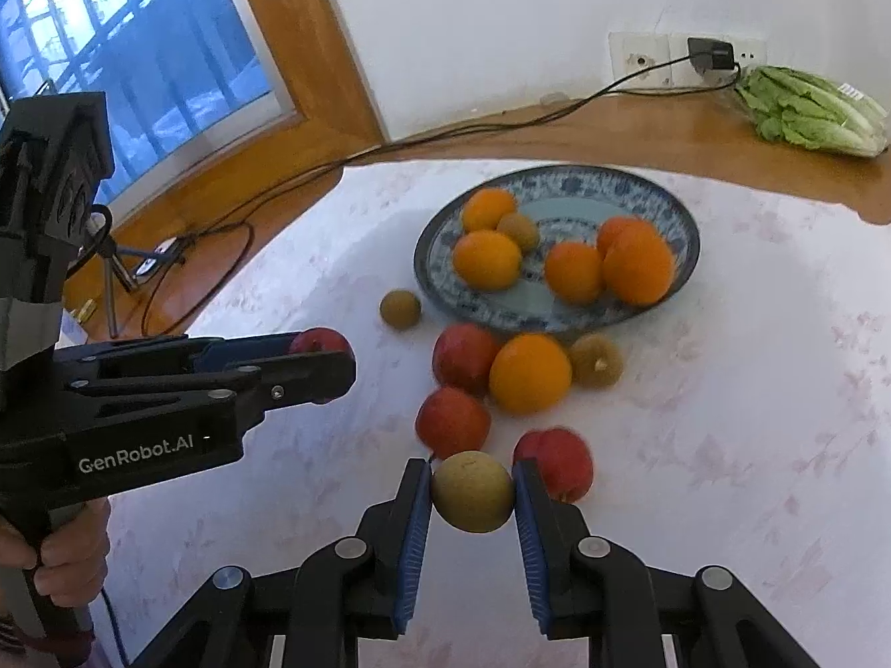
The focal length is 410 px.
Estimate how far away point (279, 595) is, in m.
0.066
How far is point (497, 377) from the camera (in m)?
0.174
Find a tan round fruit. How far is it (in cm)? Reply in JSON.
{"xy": [473, 491], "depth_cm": 10.8}
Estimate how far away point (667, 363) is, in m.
0.183
